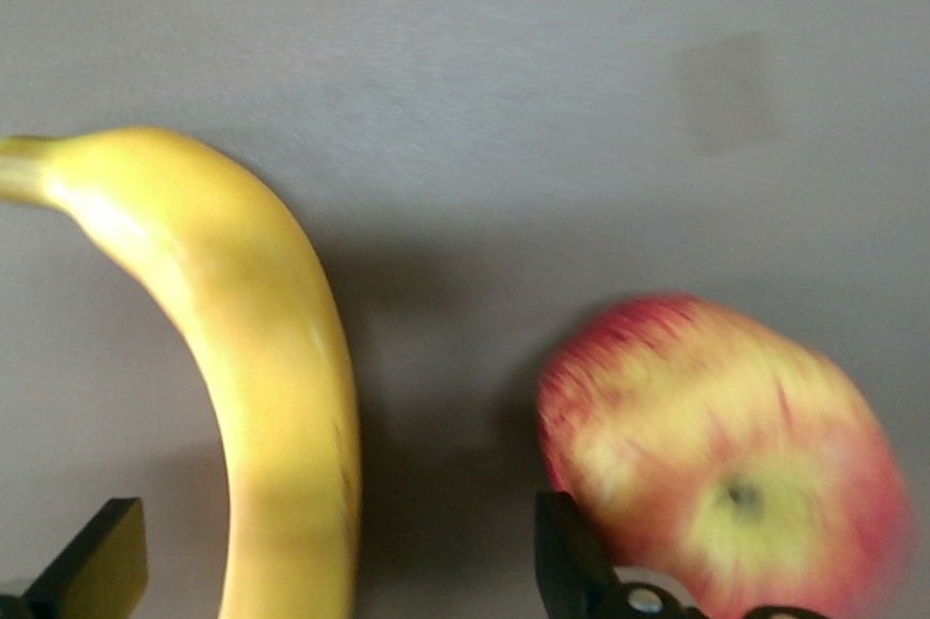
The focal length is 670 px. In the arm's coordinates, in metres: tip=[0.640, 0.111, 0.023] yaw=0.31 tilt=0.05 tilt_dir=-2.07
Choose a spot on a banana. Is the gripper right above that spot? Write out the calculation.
Banana: pixel (181, 216)
Going straight down, the gripper lands at: (344, 510)
Error right in the picture ≈ -0.038 m
Error up in the picture ≈ 0.073 m
Picture right, in the arm's axes = (cos(yaw), sin(yaw)) = (cos(0.31), sin(0.31)) = (0.952, 0.305)
Picture up, in the arm's axes = (-sin(yaw), cos(yaw)) = (-0.305, 0.952)
Move = error right × picture right + error up × picture up = -0.038 × (0.952, 0.305) + 0.073 × (-0.305, 0.952) = (-0.058, 0.058) m
Goal = tip + move = (0.640, 0.111) + (-0.058, 0.058) = (0.582, 0.169) m
Length of the move = √((-0.058)² + 0.058²) = 0.082 m
Lined up (within 0.02 m)? 0.082 ≥ 0.02, so no
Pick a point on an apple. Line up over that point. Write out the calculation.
Apple: pixel (730, 467)
Going straight down, the gripper lands at: (344, 510)
Error right in the picture ≈ 0.081 m
Error up in the picture ≈ 0.022 m
Picture right, in the arm's axes = (cos(yaw), sin(yaw)) = (cos(0.31), sin(0.31)) = (0.952, 0.305)
Picture up, in the arm's axes = (-sin(yaw), cos(yaw)) = (-0.305, 0.952)
Move = error right × picture right + error up × picture up = 0.081 × (0.952, 0.305) + 0.022 × (-0.305, 0.952) = (0.070, 0.046) m
Goal = tip + move = (0.640, 0.111) + (0.070, 0.046) = (0.710, 0.157) m
Length of the move = √(0.070² + 0.046²) = 0.084 m
Lined up already (within 0.02 m)? 0.084 ≥ 0.02, so no
